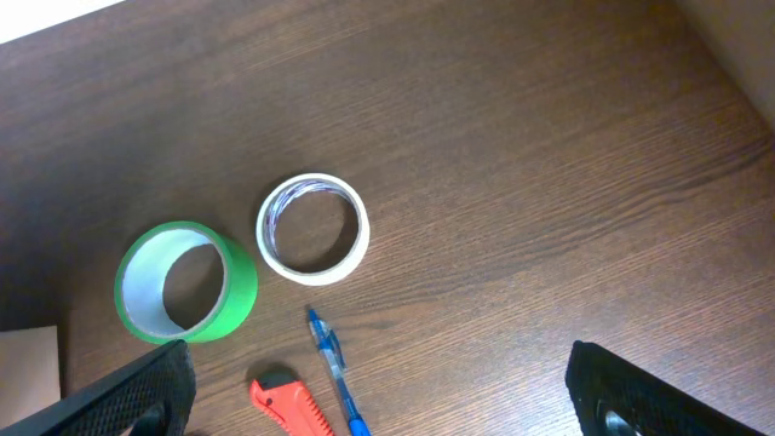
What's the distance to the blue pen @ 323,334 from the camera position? roughly 30.8 centimetres
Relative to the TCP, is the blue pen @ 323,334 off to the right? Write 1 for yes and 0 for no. 0
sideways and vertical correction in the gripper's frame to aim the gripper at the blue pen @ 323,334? 4.8 centimetres left and 14.1 centimetres down
